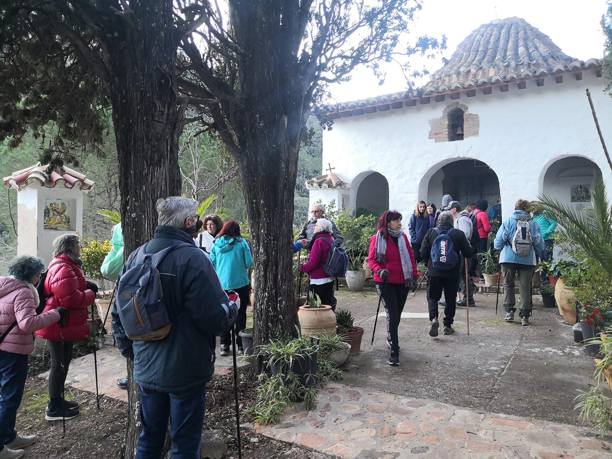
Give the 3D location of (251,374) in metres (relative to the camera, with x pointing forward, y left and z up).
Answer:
(4.62, 0.58, -1.54)

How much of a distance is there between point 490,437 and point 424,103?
9.81 metres

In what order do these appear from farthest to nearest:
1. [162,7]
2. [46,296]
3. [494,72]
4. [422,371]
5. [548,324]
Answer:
[494,72] > [548,324] > [422,371] > [46,296] > [162,7]

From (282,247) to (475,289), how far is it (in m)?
6.65

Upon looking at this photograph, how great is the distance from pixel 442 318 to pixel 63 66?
247 inches

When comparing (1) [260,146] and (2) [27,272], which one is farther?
(1) [260,146]

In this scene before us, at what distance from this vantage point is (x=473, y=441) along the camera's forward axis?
3277 millimetres

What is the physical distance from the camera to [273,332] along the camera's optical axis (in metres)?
4.59

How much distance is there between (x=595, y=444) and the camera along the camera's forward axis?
10.3ft

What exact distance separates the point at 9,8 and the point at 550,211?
4583 millimetres

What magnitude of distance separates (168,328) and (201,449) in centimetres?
156

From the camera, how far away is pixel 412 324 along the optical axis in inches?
277

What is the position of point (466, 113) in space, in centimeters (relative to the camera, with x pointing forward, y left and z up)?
(1122, -412, 299)

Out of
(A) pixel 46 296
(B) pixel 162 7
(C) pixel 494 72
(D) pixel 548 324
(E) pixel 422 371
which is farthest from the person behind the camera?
(C) pixel 494 72

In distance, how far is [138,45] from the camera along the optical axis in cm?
314

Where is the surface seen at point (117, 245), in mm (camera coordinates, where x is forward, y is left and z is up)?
(5152, 2228, -193)

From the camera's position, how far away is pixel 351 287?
10578mm

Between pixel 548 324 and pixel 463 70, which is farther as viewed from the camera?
pixel 463 70

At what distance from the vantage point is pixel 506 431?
339 centimetres

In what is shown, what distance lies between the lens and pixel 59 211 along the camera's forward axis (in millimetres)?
7754

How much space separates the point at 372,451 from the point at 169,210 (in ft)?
7.52

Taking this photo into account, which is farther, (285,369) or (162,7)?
(285,369)

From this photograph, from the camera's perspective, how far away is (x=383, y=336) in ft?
21.1
